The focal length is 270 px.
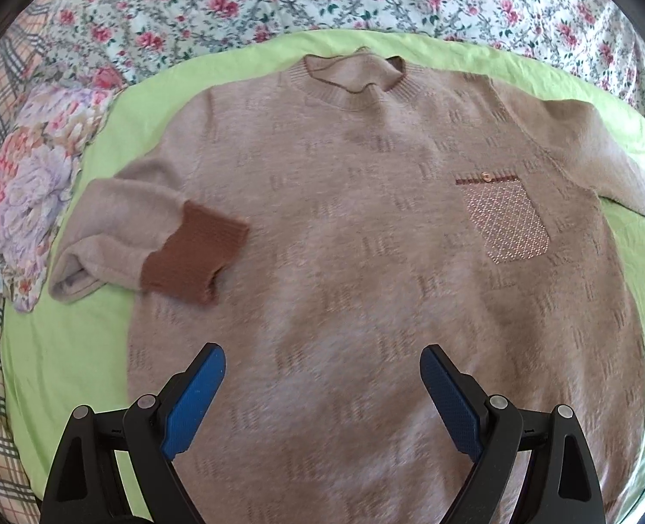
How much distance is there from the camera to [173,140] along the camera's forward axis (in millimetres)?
240

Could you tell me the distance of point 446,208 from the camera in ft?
0.68

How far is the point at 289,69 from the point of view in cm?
27.0

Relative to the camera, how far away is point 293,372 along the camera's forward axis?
15.9cm

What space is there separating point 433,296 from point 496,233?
80mm

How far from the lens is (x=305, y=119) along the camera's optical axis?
0.817 ft

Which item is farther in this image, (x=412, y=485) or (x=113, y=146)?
(x=113, y=146)

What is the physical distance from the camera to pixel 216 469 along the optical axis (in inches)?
5.10

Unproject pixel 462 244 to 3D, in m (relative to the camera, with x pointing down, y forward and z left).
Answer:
(-0.014, 0.189, -0.110)

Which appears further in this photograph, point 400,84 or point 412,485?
point 400,84

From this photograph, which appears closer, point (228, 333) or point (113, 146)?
point (228, 333)

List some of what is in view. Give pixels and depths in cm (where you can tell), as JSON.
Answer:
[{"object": "green sheet", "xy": [69, 350]}, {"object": "rose-print bedspread", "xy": [240, 22]}, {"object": "floral cloth", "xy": [29, 190]}, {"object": "patterned chest pocket", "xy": [505, 221], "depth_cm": 18.3}, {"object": "beige knit sweater", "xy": [370, 251], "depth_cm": 19.2}]

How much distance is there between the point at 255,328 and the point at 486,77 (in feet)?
1.31

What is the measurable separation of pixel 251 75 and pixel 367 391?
37.8cm

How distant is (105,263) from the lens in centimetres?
18.7

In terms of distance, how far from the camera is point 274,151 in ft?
0.78

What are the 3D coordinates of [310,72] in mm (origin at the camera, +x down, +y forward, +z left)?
(-233, 266, 15)

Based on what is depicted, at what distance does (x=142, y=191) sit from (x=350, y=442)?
27.4 centimetres
